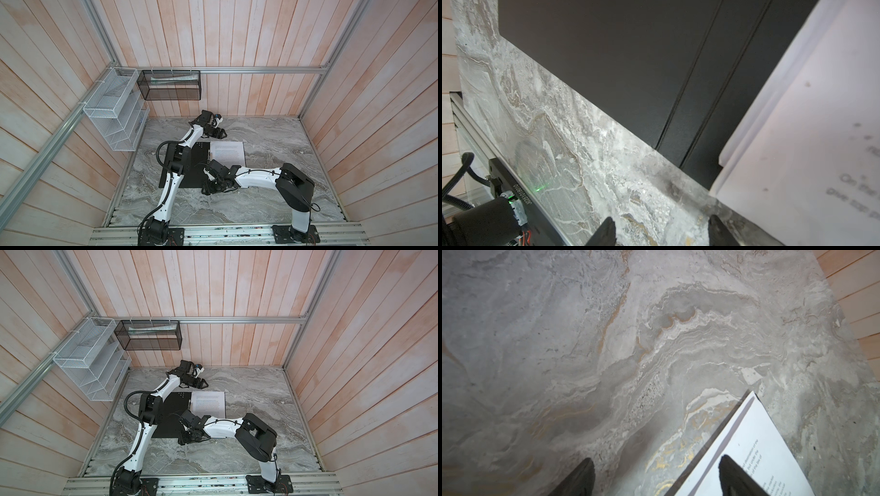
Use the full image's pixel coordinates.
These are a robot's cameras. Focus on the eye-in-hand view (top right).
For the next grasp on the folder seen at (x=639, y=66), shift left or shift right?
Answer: left
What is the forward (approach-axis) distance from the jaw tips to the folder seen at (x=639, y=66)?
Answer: I'd say 0.051 m.
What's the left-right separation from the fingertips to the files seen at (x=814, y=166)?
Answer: 0.068 m right to line up with the files seen at (x=814, y=166).
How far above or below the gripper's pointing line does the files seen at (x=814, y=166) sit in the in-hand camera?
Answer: The files seen at (x=814, y=166) is 0.043 m up.
